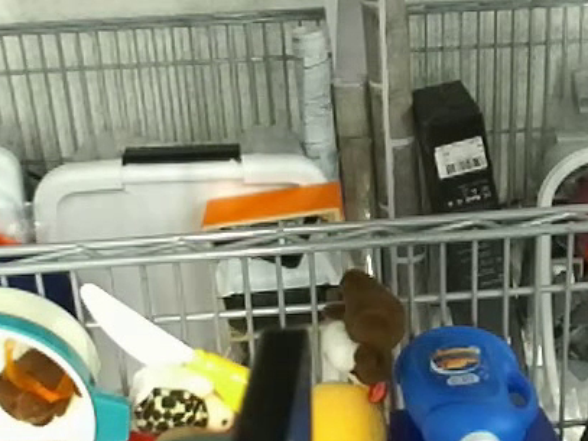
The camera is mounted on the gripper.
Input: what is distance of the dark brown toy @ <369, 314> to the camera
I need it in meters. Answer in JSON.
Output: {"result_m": 0.619}
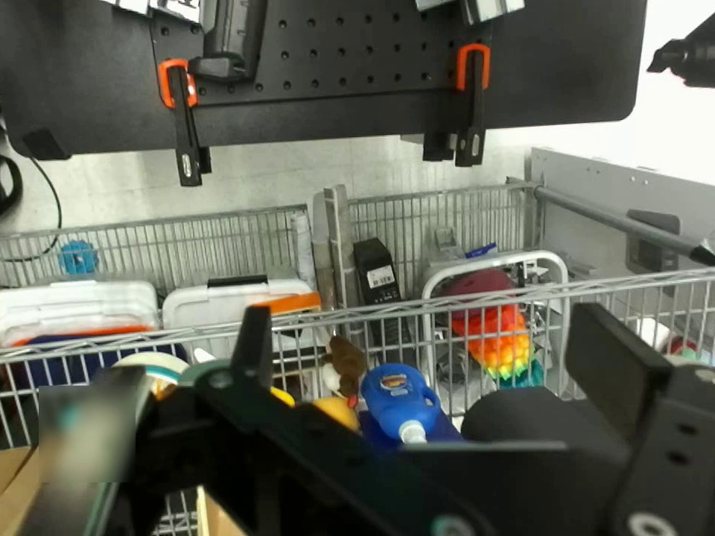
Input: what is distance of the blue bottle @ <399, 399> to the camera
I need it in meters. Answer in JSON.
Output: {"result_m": 0.580}
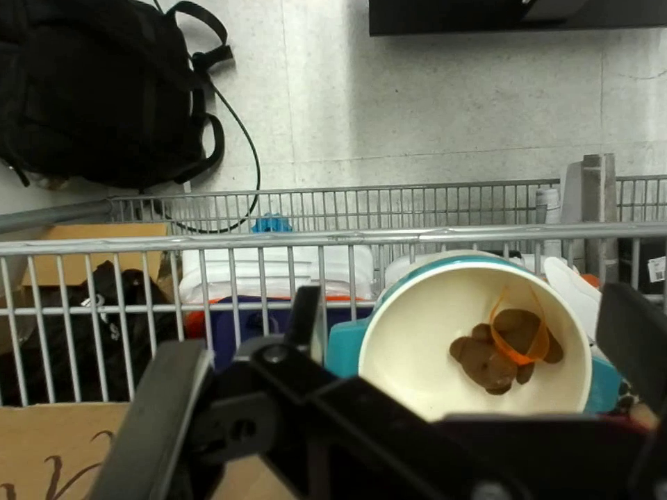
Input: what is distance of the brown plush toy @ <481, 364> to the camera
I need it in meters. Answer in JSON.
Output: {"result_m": 0.300}
